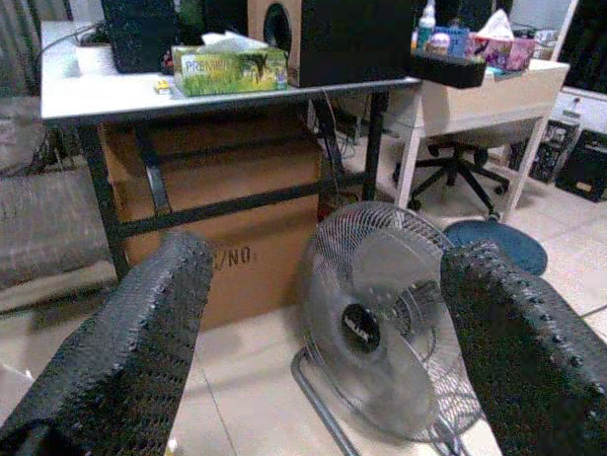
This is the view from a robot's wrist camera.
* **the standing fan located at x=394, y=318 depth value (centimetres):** 78.0
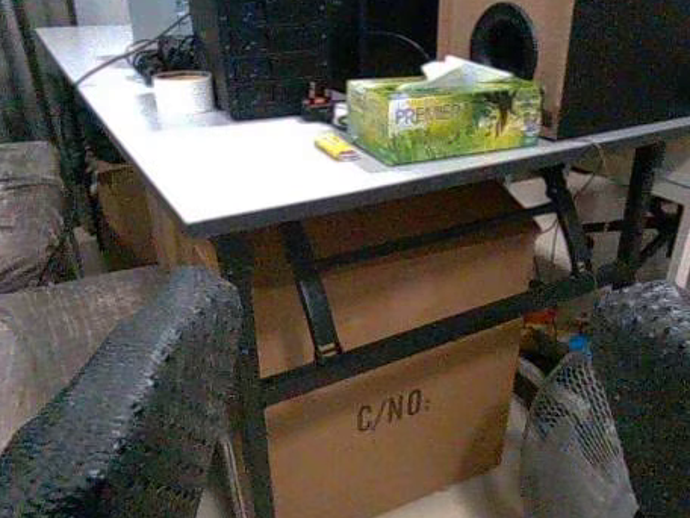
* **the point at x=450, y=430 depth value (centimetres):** 109.1
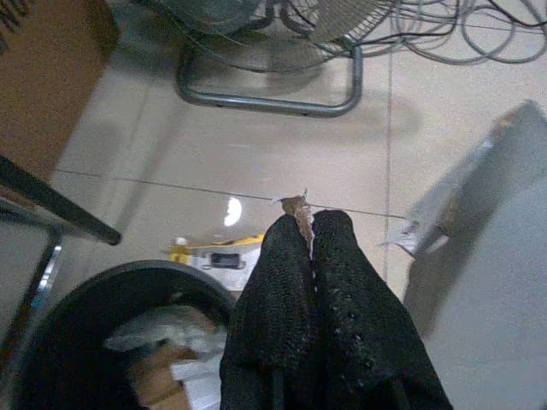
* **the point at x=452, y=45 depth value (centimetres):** 89.3
